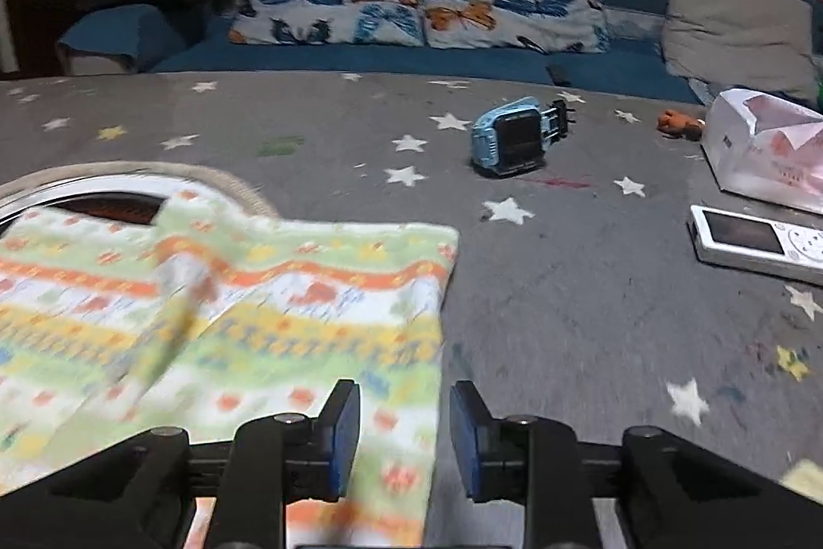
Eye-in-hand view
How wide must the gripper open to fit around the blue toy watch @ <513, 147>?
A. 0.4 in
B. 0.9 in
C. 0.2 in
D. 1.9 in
D.
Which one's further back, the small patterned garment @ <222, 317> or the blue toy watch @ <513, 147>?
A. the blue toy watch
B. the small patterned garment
A.
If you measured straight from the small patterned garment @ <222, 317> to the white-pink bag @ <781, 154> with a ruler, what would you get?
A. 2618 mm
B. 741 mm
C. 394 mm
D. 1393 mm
C.
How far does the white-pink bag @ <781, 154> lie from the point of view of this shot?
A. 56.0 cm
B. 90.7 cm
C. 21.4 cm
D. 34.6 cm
D.
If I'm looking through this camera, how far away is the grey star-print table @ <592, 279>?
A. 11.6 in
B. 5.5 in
A.
